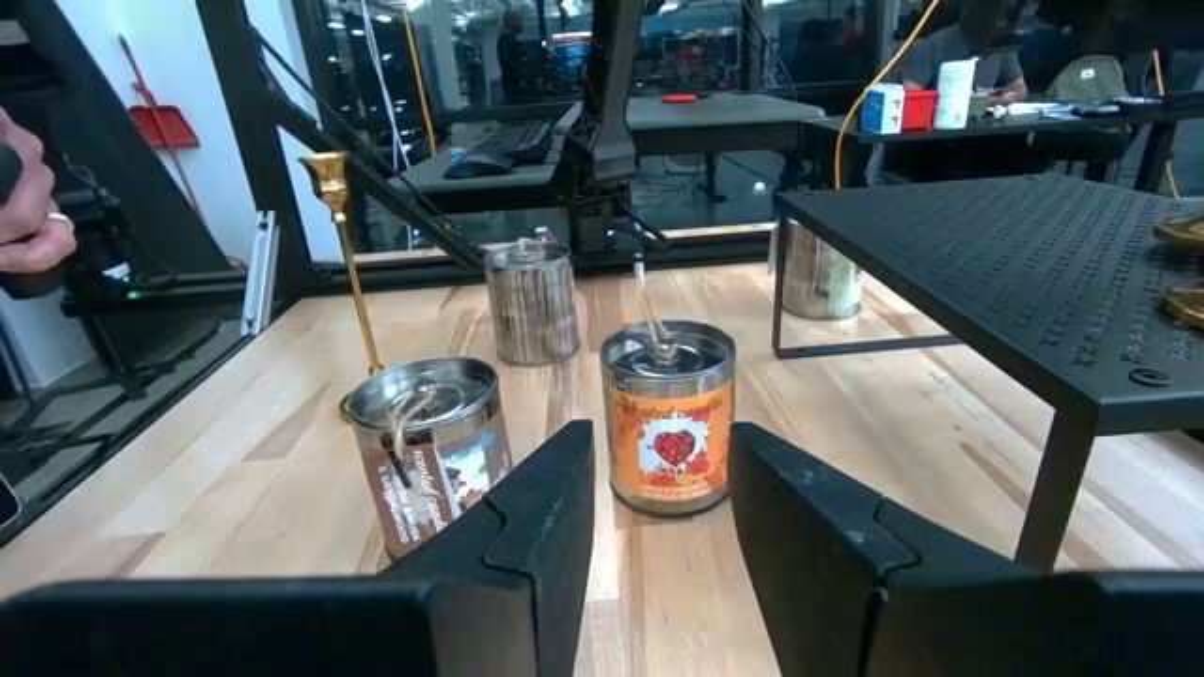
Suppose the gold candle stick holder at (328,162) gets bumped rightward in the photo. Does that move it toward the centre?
Yes.

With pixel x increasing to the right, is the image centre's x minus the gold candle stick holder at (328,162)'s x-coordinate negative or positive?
Positive.

